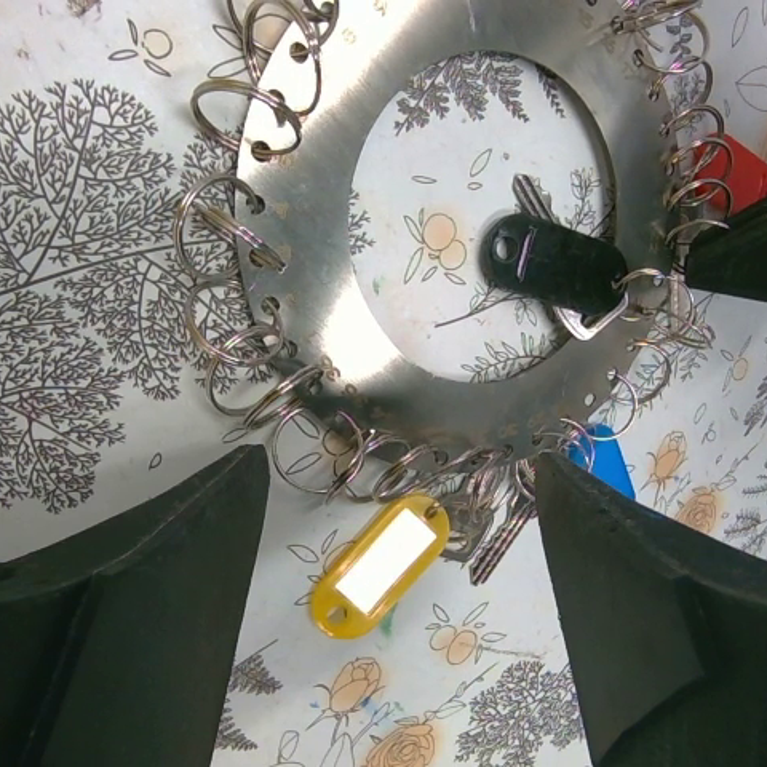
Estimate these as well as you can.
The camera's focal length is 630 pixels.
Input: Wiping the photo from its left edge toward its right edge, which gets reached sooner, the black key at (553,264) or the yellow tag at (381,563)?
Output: the yellow tag
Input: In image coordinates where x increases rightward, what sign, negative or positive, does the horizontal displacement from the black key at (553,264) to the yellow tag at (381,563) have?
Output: negative
